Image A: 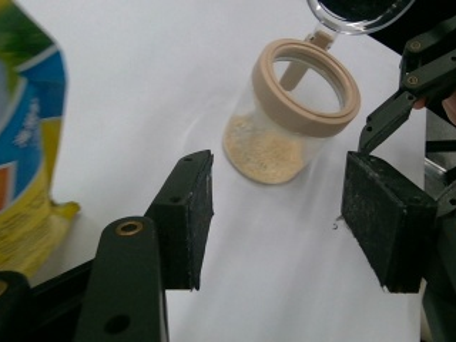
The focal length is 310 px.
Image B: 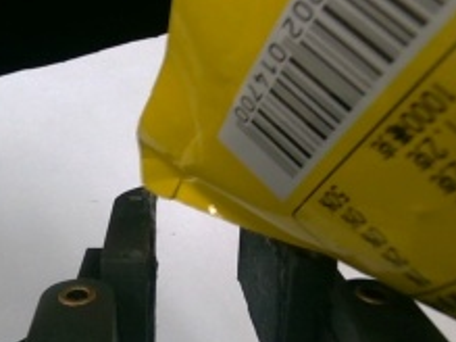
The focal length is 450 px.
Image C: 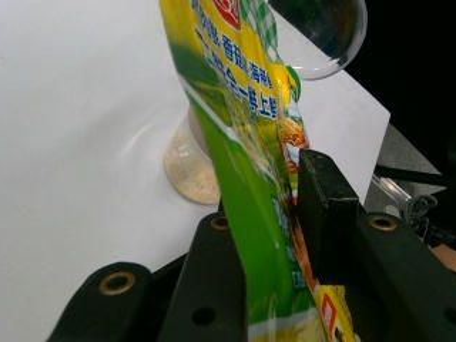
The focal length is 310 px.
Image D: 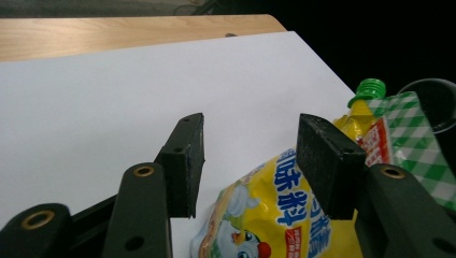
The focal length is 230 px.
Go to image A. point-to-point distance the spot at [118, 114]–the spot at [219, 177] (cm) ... 9.9
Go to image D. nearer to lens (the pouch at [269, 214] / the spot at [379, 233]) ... spot at [379, 233]
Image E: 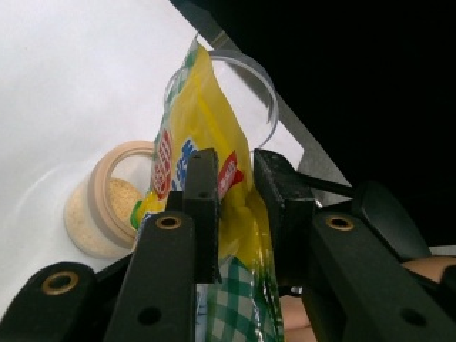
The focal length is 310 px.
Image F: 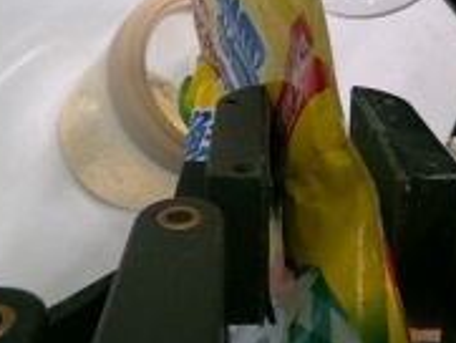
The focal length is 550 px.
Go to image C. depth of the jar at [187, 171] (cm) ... 28.4
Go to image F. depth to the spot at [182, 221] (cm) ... 7.8
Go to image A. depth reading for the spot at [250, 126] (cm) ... 23.4
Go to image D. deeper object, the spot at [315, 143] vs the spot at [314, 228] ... spot at [314, 228]
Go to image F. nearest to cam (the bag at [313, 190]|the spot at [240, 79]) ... bag at [313, 190]
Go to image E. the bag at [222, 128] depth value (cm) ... 10.5
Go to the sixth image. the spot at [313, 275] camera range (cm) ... 8.6
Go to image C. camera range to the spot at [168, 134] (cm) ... 30.5
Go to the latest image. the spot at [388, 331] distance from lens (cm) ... 7.5
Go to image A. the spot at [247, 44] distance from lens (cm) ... 35.7
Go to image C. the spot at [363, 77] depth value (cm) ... 129.5
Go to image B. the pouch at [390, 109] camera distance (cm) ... 5.9
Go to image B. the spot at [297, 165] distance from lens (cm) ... 6.9
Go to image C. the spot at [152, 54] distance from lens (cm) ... 33.5
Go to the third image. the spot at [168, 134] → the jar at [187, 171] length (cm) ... 4.6
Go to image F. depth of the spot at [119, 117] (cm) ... 20.4
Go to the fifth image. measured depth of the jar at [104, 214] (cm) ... 19.5
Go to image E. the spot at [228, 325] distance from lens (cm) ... 8.5
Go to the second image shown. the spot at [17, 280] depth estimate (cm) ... 22.3
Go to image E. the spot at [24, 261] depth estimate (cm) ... 23.4
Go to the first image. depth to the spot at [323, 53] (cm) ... 23.3
